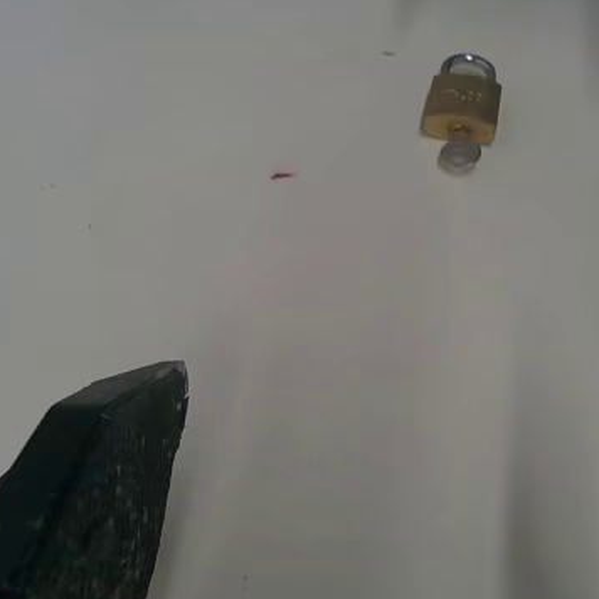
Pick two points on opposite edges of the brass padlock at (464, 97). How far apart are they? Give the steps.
Actual span ≈ 2.2 cm
Endpoints: (430, 93), (498, 102)
Span in pixels = sqrt((498 - 430)^2 + (102 - 93)^2) = 69 px
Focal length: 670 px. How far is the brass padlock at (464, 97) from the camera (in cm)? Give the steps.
Distance from the camera = focal length * actual span / span in pixels = 670 * 2.2 / 69 = 21.4 cm
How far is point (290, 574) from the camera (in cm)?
13.9
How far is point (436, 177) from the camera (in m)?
0.209
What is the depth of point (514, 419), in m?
0.163
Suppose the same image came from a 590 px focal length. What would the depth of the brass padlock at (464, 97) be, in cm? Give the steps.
Distance from the camera = focal length * actual span / span in pixels = 590 * 2.2 / 69 = 18.8 cm
